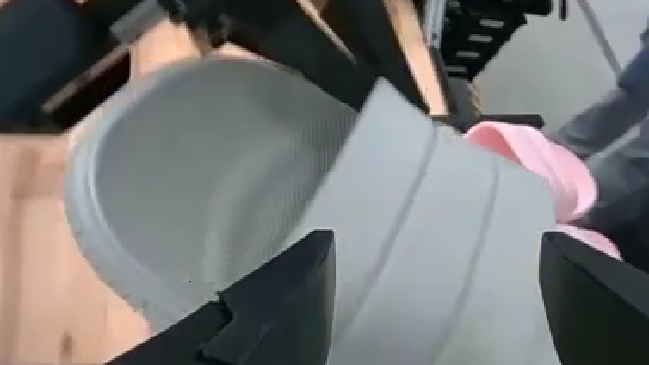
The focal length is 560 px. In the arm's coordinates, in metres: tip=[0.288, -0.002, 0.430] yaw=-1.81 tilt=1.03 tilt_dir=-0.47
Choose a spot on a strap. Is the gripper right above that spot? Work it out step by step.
Strap: at (427, 247)
Going straight down, the gripper lands at: (373, 322)
Offset right in the image ≈ 0.012 m
Offset up in the image ≈ 0.019 m
Image right, in the arm's axes = (cos(yaw), sin(yaw)) = (cos(-1.81), sin(-1.81)) = (-0.237, -0.972)
Image up, in the arm's axes = (-sin(yaw), cos(yaw)) = (0.972, -0.237)
Move = offset right * image right + offset up * image up = 0.012 * (-0.237, -0.972) + 0.019 * (0.972, -0.237) = (0.016, -0.016) m
Goal = tip + move = (0.288, -0.002) + (0.016, -0.016) = (0.304, -0.018) m
Distance to move = sqrt(0.016^2 + (-0.016)^2) = 0.023 m
Lined up (within 0.02 m)? 0.023 >= 0.02, so no
